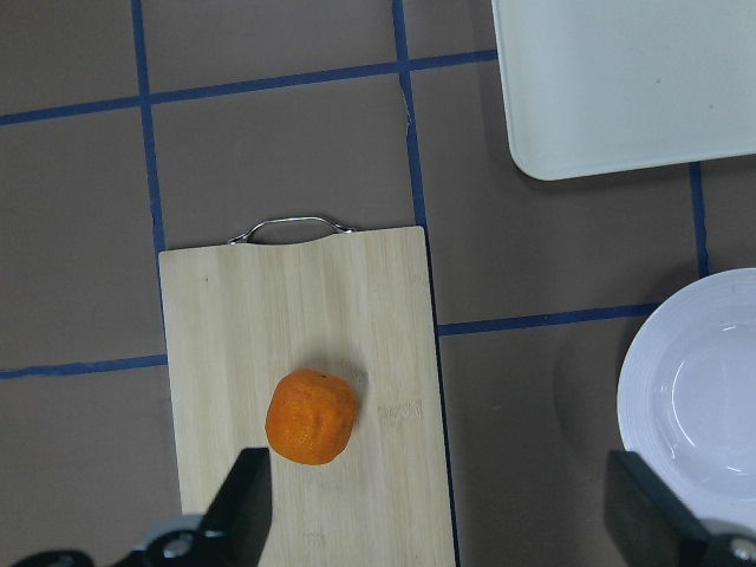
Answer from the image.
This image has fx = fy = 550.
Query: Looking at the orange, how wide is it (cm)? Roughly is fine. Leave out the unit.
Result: 7
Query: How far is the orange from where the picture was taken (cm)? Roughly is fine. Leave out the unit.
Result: 43
